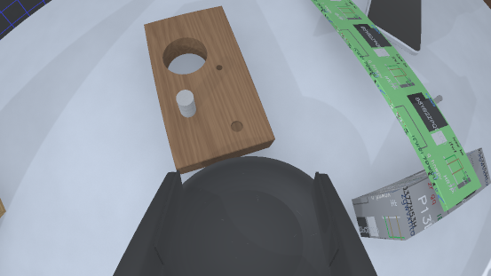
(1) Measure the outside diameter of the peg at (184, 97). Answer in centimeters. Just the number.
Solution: 1.0
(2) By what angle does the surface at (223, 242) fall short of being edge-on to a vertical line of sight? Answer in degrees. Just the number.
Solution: 90
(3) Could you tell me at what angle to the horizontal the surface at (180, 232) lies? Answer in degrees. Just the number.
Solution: 40
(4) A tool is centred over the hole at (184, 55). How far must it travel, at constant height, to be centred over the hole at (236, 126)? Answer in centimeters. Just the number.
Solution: 6.6
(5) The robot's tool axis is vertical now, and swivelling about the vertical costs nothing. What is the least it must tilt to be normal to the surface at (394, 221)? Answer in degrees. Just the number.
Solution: 90
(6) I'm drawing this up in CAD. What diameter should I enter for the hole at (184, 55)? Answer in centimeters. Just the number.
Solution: 3.3
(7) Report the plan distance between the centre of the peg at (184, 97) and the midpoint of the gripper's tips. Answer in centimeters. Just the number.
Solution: 6.2
